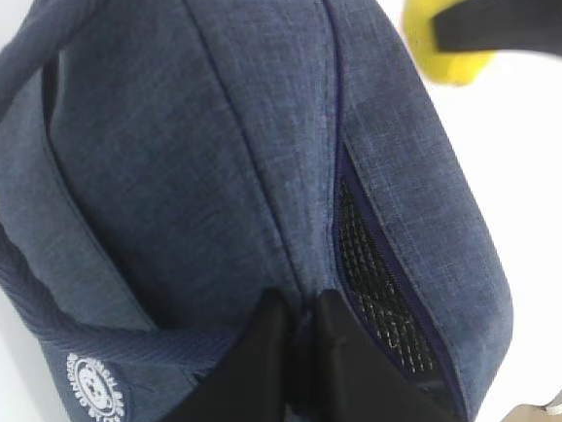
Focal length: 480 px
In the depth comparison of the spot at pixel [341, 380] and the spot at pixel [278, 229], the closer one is the spot at pixel [341, 380].
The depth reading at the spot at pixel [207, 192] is 12 centimetres.
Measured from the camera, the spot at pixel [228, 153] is 11 centimetres away.
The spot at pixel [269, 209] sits 11 centimetres from the camera.
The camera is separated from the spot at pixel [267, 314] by 10 centimetres.
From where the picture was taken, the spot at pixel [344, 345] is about 9 centimetres away.
